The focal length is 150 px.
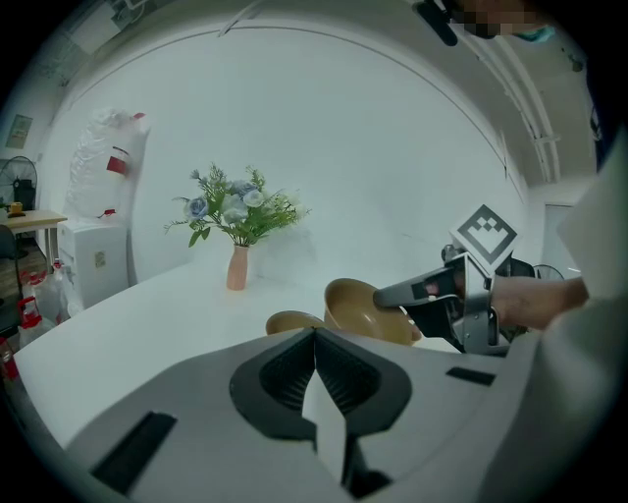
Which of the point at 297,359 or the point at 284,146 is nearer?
the point at 297,359

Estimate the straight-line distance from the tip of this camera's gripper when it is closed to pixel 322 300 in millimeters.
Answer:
390

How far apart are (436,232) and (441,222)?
0.065m

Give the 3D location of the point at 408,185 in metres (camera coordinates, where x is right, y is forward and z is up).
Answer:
(0.426, 0.565, 0.304)

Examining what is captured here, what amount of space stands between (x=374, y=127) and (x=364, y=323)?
2.430 feet

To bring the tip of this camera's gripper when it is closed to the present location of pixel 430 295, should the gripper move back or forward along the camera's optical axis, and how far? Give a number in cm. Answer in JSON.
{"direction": "forward", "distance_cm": 2.9}

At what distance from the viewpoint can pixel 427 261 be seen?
2.120 feet

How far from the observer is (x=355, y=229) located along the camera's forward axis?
22.30 inches

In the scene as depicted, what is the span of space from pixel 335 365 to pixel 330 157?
2.002 ft

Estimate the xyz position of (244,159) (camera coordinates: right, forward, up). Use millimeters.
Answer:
(-255, 467, 345)

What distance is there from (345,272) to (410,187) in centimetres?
48.8

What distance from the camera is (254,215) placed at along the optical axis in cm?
32.6

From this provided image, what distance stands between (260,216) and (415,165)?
717 mm

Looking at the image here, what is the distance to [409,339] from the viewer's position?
153 mm

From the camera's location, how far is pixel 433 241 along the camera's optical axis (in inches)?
24.88

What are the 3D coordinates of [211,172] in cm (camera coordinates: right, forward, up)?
(-23.4, 27.5, 18.4)

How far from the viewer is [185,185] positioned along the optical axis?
0.448 meters

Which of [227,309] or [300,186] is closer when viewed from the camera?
[227,309]

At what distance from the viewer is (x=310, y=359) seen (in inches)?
3.72

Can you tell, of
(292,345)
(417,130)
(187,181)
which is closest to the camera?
(292,345)

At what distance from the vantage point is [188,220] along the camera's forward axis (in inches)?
9.24

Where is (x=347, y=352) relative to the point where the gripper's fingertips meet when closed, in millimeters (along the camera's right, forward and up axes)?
(10, -40, -1)

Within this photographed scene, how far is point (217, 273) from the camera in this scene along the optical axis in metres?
0.467

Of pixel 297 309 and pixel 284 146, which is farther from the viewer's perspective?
pixel 284 146

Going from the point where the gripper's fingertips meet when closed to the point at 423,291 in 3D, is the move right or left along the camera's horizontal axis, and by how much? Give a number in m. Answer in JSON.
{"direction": "right", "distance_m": 0.117}

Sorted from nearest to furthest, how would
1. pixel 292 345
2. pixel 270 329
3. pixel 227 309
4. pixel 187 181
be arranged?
pixel 292 345 < pixel 270 329 < pixel 227 309 < pixel 187 181

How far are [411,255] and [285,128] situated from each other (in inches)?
30.36
